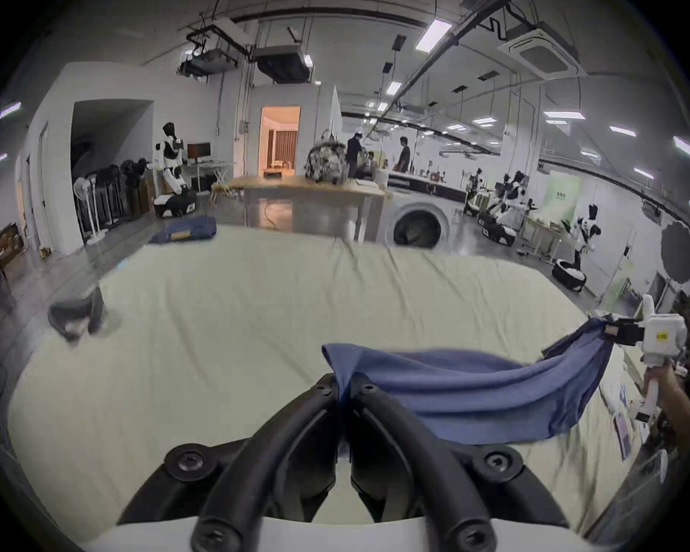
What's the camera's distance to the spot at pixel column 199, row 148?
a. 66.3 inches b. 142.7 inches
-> b
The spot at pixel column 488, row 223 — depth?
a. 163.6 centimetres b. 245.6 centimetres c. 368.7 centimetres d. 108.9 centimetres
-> c
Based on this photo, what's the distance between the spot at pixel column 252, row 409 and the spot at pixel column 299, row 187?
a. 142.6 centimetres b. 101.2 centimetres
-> b
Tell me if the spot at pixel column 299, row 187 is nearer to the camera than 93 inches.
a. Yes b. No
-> a
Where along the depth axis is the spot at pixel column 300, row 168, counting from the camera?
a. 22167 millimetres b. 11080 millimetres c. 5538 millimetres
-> c
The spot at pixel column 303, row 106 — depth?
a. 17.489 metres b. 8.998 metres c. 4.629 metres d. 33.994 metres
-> c
